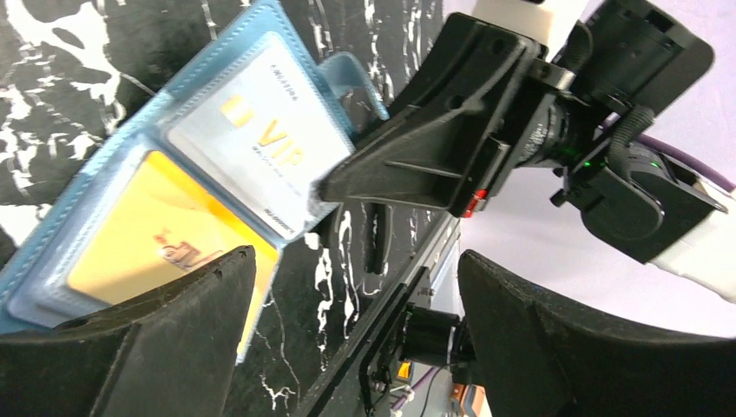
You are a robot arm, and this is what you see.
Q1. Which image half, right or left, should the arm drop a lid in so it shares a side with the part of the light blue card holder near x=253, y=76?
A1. Left

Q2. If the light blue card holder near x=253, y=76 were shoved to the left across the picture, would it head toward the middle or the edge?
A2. The edge

